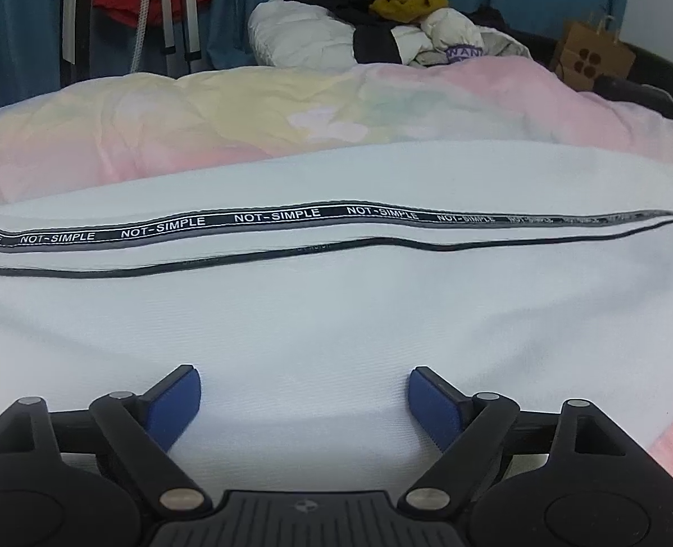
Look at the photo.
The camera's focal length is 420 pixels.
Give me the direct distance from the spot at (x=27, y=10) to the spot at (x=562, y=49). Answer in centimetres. 213.4
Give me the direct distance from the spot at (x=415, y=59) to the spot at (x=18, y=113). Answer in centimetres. 97.7
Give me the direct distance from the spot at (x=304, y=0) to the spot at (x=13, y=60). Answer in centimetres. 114.1
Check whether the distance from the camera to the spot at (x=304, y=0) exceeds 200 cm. no
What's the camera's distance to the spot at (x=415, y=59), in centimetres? 103.4
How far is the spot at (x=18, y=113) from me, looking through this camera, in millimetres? 369
